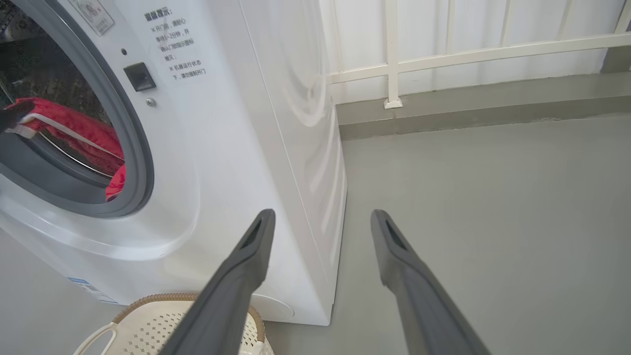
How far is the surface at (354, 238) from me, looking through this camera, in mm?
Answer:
It's 554 mm away.
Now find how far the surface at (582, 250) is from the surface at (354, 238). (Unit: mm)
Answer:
Around 426 mm.
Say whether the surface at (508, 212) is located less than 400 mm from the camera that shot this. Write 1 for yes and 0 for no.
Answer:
0
